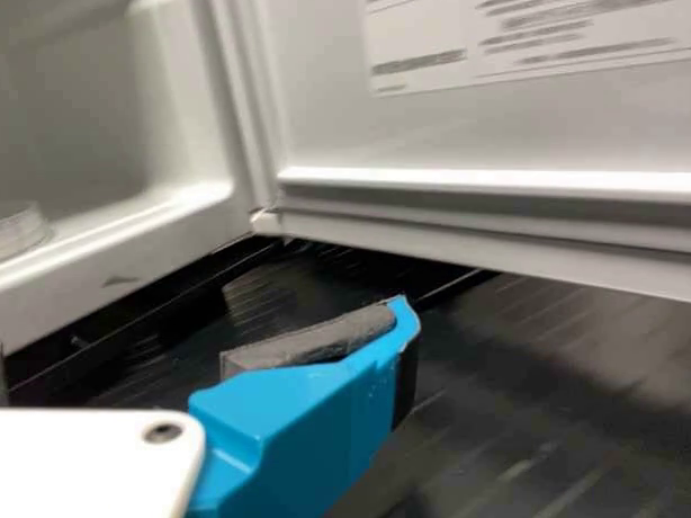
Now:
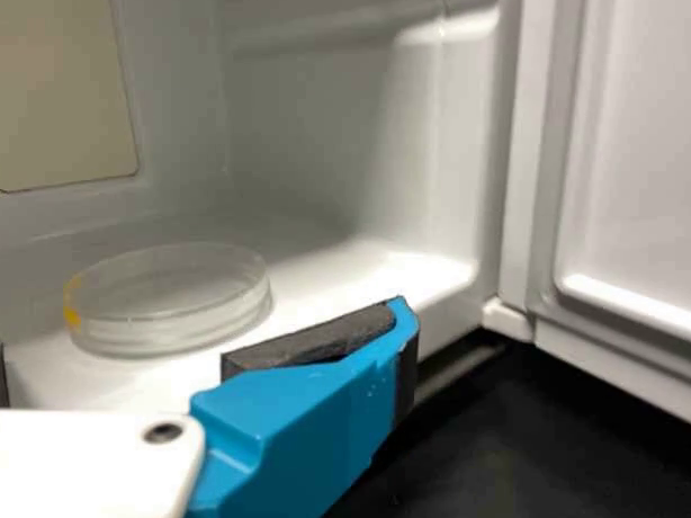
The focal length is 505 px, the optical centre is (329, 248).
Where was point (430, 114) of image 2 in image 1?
[166, 65]
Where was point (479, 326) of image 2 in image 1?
[250, 234]
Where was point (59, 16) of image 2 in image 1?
out of view
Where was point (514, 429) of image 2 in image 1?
[278, 299]
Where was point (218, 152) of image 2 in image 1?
[22, 146]
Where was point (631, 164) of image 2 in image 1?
[288, 72]
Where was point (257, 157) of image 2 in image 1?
[57, 142]
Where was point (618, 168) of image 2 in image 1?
[283, 77]
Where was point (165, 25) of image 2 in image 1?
out of view
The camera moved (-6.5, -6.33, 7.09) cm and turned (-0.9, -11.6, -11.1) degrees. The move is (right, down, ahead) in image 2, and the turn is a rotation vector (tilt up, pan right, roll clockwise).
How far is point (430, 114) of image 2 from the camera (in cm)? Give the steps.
In image 1: (166, 65)
Lens distortion: small
Corrected for the turn = (166, 65) rotated by (0.9, 11.6, 11.1) degrees = (309, 45)
Disparity in x = 309 − 430 = -121 px
Pixels from centre = 309 − 329 = -20 px
Depth = (focal length × move right − pixels from centre × move ahead) ÷ disparity = (505 × (-6.5) − (-20) × 7.09) ÷ (-121) = (-3282.5 − (-141.8)) ÷ (-121) = -3140.7 ÷ (-121) = 26.0 cm
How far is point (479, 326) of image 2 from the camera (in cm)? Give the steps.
In image 1: (250, 234)
Lens distortion: small
Corrected for the turn = (250, 234) rotated by (0.9, 11.6, 11.1) degrees = (357, 221)
Disparity in x = 357 − 479 = -122 px
Pixels from centre = 357 − 329 = 28 px
Depth = (focal length × move right − pixels from centre × move ahead) ÷ disparity = (505 × (-6.5) − 28 × 7.09) ÷ (-122) = (-3282.5 − 198.52) ÷ (-122) = -3481.02 ÷ (-122) = 28.5 cm
